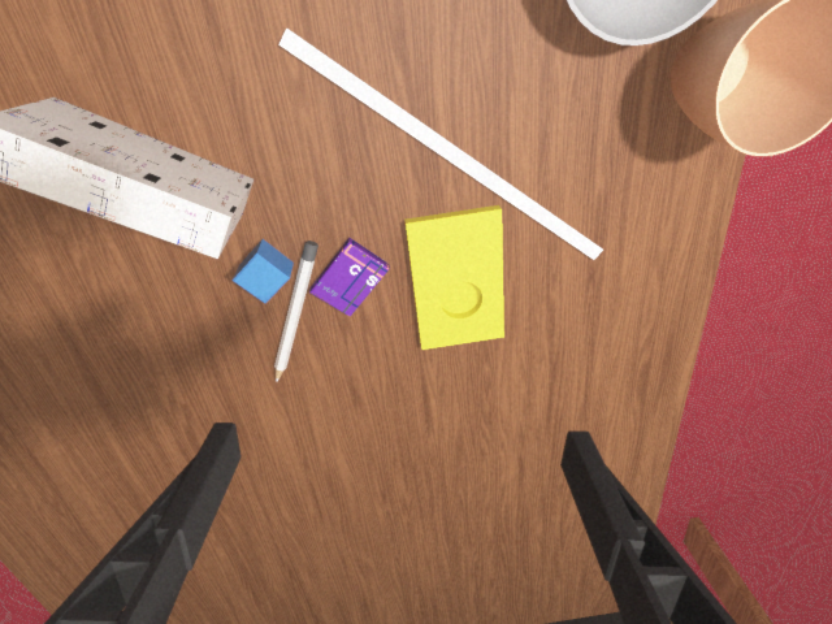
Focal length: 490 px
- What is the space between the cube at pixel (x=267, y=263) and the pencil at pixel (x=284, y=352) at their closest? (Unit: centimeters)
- 0.5 centimetres
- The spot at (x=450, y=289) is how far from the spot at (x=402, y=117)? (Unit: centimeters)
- 14.9 centimetres
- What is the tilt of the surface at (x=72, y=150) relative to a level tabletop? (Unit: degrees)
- 88°
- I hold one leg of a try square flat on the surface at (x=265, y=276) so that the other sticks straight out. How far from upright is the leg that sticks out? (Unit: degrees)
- 0°
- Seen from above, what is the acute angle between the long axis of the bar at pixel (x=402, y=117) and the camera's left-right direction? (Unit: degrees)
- 34°
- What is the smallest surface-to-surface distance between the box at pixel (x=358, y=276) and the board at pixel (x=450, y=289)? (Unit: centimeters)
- 1.8 centimetres
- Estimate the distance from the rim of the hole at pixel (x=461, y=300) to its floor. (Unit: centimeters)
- 0.9 centimetres
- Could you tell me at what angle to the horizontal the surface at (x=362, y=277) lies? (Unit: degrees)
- 0°
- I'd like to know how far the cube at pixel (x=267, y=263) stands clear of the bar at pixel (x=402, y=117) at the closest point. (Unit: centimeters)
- 13.0 centimetres
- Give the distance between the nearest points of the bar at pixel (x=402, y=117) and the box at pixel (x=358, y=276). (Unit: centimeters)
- 9.3 centimetres
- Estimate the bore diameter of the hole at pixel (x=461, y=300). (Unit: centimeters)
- 3.7 centimetres
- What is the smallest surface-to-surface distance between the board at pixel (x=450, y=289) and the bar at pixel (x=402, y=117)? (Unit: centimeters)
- 0.7 centimetres
